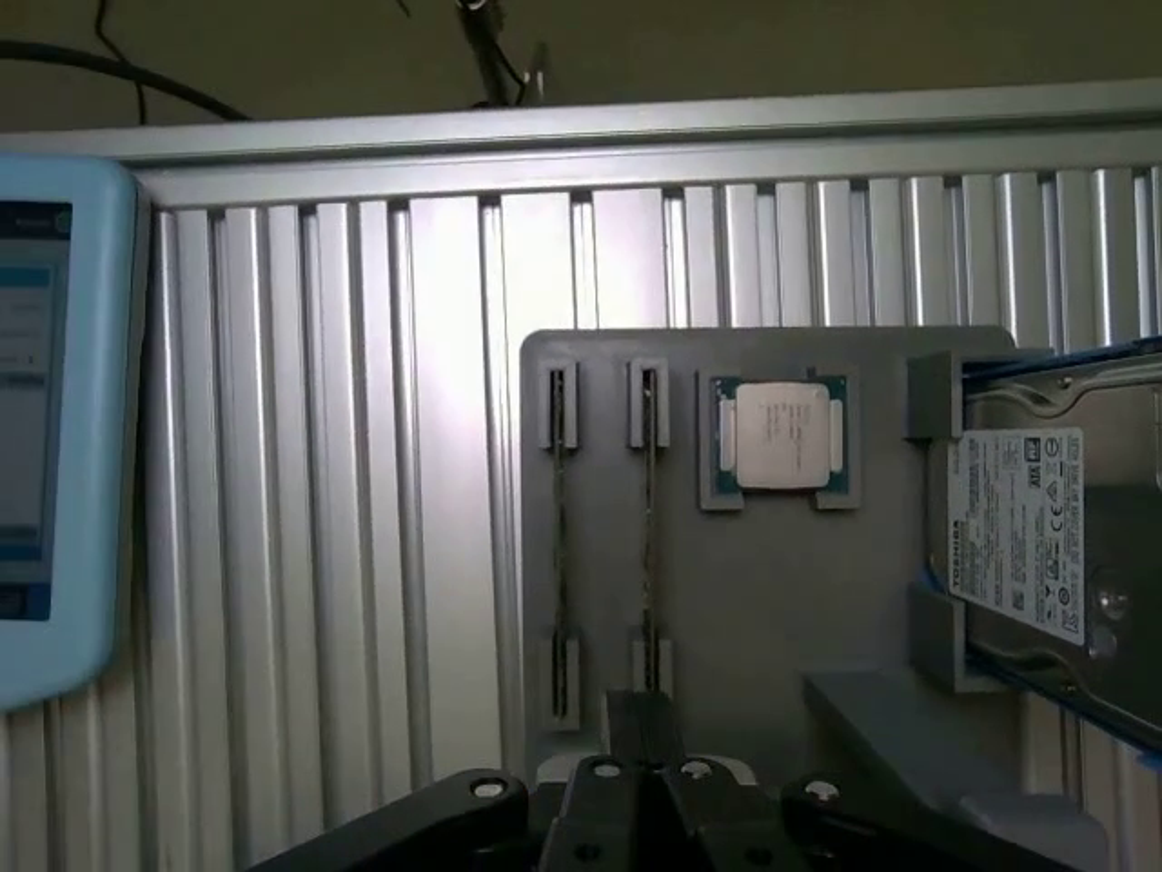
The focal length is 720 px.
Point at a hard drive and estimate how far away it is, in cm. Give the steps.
Position in the image: (1043, 498)
Edge pixels: (1044, 358), (1044, 694)
Apparent size = 694 - 358 = 336 px
True size ~ 10.5 cm
Distance from the camera = focal length * true size / apparent size = 720 * 10.5 / 336 = 22.5 cm
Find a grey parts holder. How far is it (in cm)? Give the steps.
Position in the image: (781, 589)
Edge pixels: (766, 329), (766, 782)
Apparent size = 782 - 329 = 453 px
True size ~ 18.9 cm
Distance from the camera = focal length * true size / apparent size = 720 * 18.9 / 453 = 30.0 cm
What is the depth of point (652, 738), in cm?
12.5
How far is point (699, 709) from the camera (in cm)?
29.6
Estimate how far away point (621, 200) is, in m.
0.308
